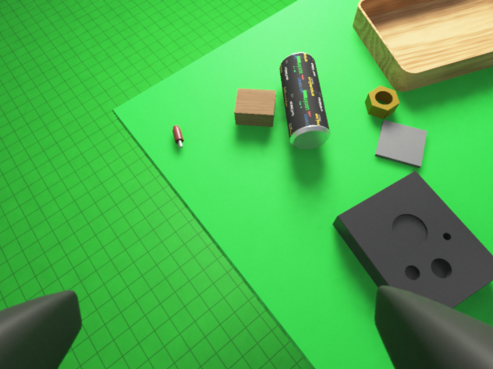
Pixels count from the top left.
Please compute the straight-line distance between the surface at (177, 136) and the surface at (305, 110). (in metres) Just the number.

0.178

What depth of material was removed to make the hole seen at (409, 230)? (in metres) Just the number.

0.004

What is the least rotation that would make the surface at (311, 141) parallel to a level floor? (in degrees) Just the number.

90

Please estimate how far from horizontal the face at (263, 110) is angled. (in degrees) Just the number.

1

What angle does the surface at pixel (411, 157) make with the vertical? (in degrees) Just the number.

90

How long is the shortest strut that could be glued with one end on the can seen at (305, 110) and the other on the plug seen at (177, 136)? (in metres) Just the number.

0.146

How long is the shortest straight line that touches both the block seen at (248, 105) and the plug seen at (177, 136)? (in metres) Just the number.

0.077

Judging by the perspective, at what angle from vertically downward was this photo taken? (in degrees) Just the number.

26

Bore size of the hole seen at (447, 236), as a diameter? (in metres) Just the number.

0.009

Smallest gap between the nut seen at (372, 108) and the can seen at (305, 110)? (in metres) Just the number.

0.069

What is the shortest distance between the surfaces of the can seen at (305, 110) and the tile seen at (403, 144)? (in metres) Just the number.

0.068

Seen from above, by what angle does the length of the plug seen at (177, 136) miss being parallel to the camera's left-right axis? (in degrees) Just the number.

73

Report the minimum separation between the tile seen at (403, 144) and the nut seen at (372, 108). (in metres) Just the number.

0.005

